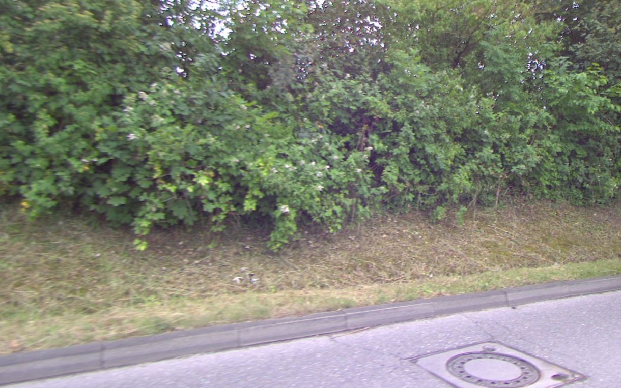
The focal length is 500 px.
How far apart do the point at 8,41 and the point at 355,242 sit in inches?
189

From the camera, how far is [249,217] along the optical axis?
7131 mm

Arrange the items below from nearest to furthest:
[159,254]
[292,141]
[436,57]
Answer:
[159,254], [292,141], [436,57]

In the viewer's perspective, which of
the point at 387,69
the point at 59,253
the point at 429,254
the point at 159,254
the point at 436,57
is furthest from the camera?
the point at 436,57

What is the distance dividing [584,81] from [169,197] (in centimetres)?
734

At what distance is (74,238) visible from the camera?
6104mm

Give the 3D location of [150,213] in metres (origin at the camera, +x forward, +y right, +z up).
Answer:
(5.82, -1.73, -0.20)

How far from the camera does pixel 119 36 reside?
6.22 meters

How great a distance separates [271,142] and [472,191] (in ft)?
12.4

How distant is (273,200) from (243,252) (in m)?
0.77

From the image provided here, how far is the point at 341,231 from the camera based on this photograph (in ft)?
23.9

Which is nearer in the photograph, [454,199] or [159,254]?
[159,254]

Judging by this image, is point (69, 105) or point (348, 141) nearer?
point (69, 105)

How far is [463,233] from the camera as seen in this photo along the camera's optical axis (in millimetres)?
7839

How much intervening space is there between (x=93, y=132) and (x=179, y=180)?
103 centimetres

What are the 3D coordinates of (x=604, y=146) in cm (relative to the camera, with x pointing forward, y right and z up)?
(938, 588, 90)

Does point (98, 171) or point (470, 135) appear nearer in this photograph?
point (98, 171)

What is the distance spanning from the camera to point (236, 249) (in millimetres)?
6574

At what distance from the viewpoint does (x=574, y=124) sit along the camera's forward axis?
30.2ft

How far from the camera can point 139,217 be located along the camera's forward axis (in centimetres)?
580

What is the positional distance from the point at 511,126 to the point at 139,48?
21.0 ft

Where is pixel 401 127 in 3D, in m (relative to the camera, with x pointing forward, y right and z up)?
(7.62, 1.42, 0.99)

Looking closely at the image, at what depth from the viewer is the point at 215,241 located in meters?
6.61
